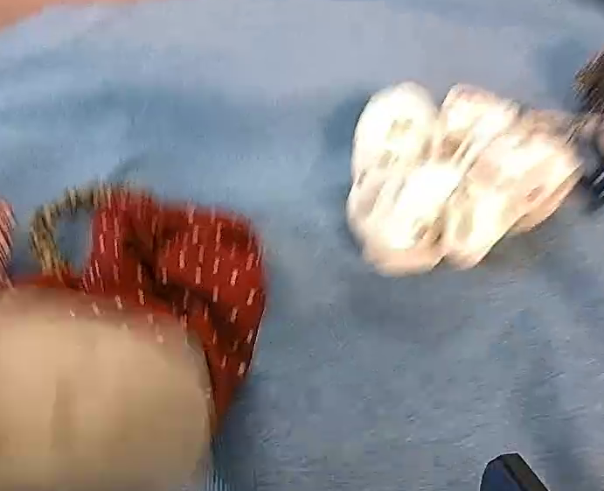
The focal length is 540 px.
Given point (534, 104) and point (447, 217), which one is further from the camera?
point (534, 104)

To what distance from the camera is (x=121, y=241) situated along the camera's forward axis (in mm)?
168

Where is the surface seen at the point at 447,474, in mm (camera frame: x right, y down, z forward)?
(42, 64, 139)

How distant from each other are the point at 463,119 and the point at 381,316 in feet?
0.291

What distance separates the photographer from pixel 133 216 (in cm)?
18.0

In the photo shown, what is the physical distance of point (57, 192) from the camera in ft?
0.771

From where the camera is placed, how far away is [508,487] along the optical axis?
0.093 meters

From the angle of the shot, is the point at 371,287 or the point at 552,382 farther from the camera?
the point at 371,287

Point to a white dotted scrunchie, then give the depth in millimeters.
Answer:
[455,182], 172 millimeters

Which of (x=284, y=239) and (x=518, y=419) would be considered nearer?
(x=518, y=419)

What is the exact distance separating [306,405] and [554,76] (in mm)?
297

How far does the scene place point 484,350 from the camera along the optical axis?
17.0 cm

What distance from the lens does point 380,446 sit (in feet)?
0.481

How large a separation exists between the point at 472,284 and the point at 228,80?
0.191 meters

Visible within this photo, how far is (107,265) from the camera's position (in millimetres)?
163

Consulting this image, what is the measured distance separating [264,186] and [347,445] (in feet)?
0.414

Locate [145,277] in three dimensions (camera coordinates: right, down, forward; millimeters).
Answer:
(-48, 9, 161)

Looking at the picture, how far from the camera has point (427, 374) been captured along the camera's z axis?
0.540ft
